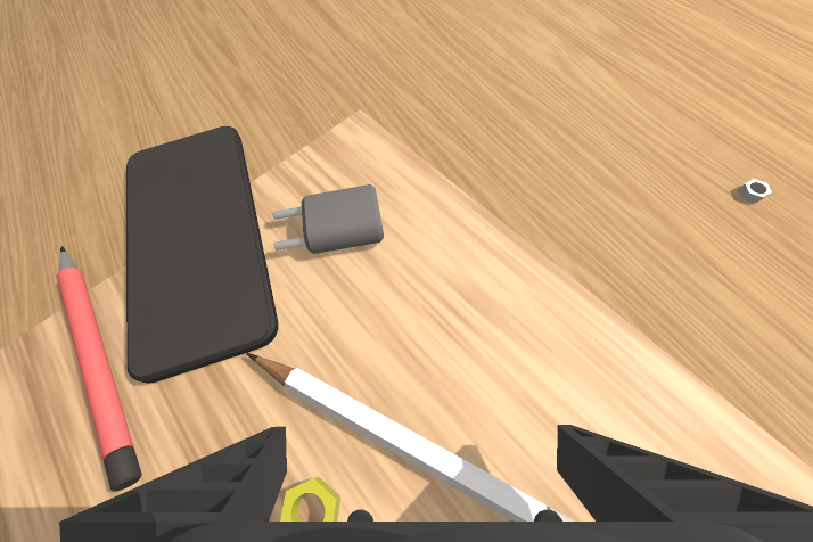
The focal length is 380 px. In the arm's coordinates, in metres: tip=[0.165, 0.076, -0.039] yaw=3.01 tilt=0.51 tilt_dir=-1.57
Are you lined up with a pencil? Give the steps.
Pencil: pixel (408, 444)
Going straight down, the gripper lands at: (419, 449)
Gap right in the image ≈ -0.003 m
Gap up in the image ≈ 0.002 m
Image right, in the arm's axes = (cos(yaw), sin(yaw)) = (cos(3.01), sin(3.01)) = (-0.991, 0.131)
Image up, in the arm's axes = (-sin(yaw), cos(yaw)) = (-0.131, -0.991)
Move = gap right * image right + gap up * image up = -0.003 * (-0.991, 0.131) + 0.002 * (-0.131, -0.991) = (0.003, -0.002) m
Goal = tip + move = (0.165, 0.076) + (0.003, -0.002) = (0.168, 0.074) m
Distance to move = sqrt(0.003^2 + (-0.002)^2) = 0.004 m
Lined up (within 0.02 m)? 0.004 < 0.02, so yes
